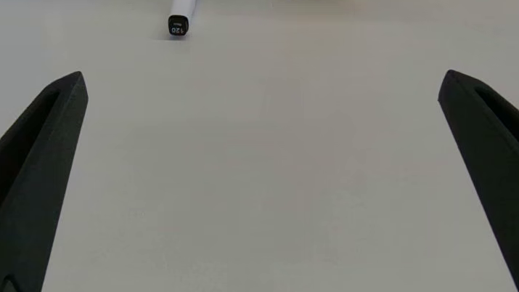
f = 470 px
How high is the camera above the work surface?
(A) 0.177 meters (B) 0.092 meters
(A)
